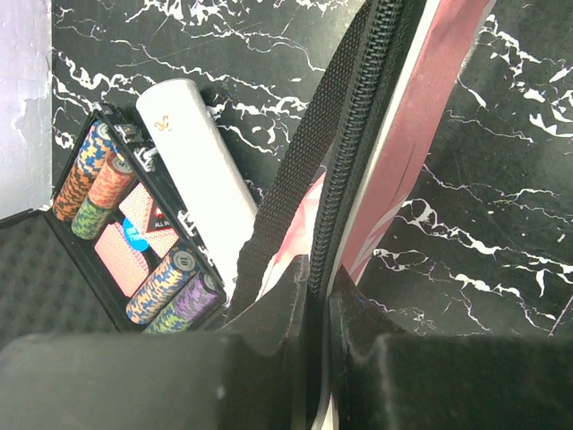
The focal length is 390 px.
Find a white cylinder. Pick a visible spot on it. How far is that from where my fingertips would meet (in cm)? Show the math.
Where the fingertips would meet: pixel (318, 265), depth ≈ 14.9 cm
White cylinder: pixel (171, 107), depth ≈ 37.6 cm
Forward = object depth - fingertip depth = 37.6 - 14.9 = 22.7 cm
Right of the fingertips ≈ -14.6 cm
Down from the fingertips ≈ -12.5 cm
Straight-line distance = sqrt(forward^2 + right^2 + down^2) = sqrt(22.7^2 + (-14.6)^2 + (-12.5)^2) = 29.7 cm
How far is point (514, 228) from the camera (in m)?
0.311
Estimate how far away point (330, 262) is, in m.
0.107
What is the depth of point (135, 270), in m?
0.524
